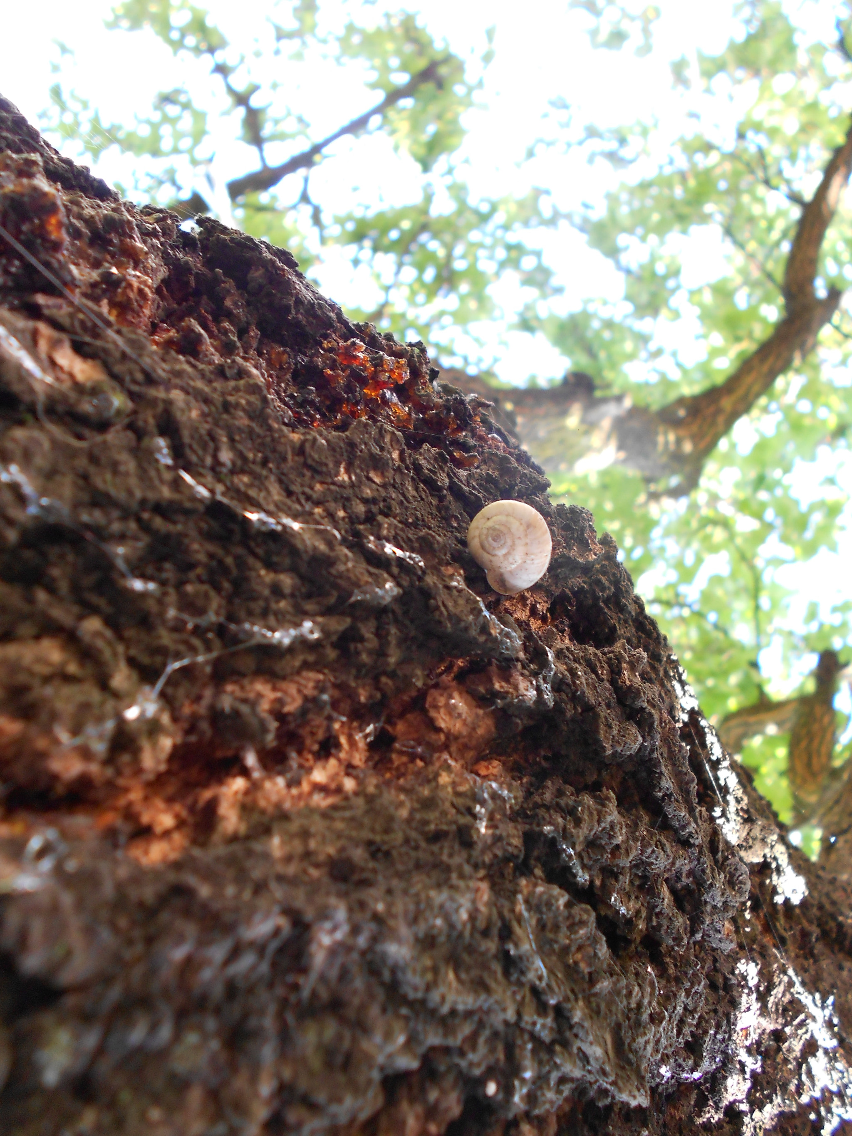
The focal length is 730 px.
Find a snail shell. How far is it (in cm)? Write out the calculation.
Pixel: (510, 544)
Endpoints: (496, 501), (523, 590)
Apparent size = √((523 - 496)² + (590 - 501)²) = 93 px
Real size ≈ 1.4 cm
Distance from the camera = focal length × real size / apparent size = 730 × 1.4 / 93 = 11.0 cm
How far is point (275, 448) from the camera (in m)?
0.096
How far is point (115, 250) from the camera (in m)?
0.101
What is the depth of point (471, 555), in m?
0.111
